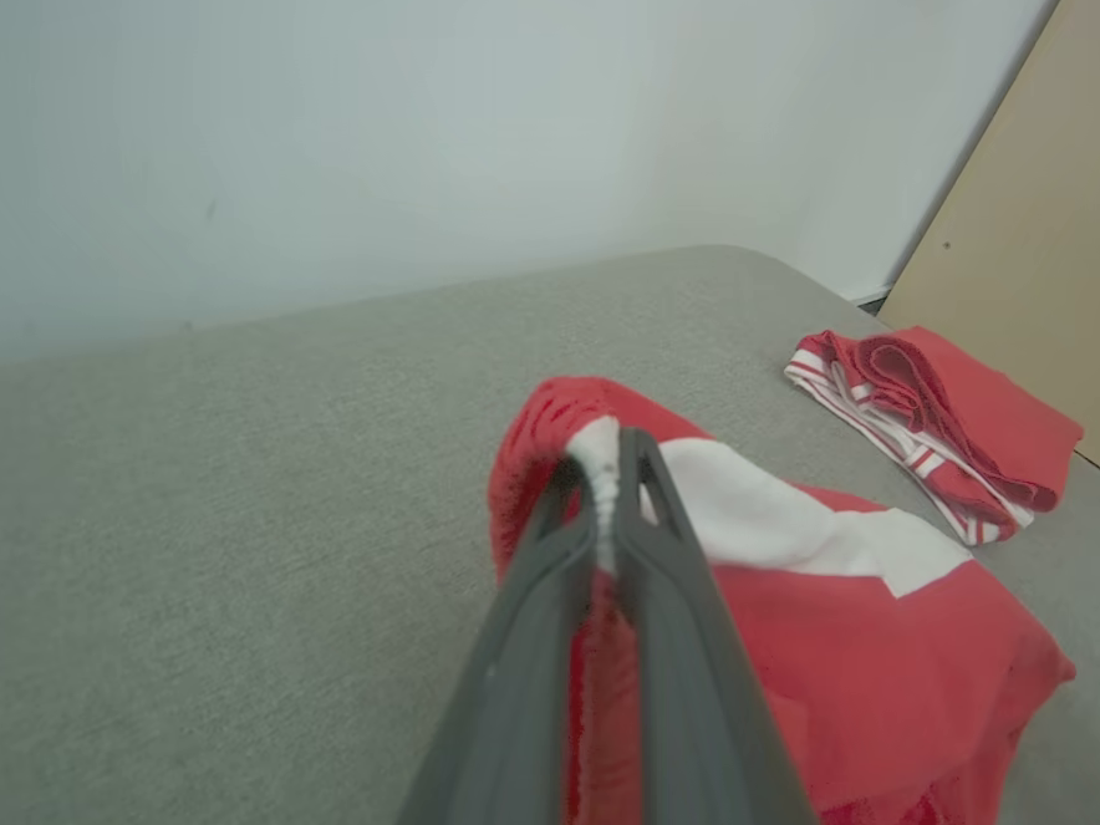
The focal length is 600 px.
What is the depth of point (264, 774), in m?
0.167
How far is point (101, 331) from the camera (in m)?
0.409
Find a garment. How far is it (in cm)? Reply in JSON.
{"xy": [976, 436], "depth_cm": 36.1}
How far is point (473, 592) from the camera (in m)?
0.225
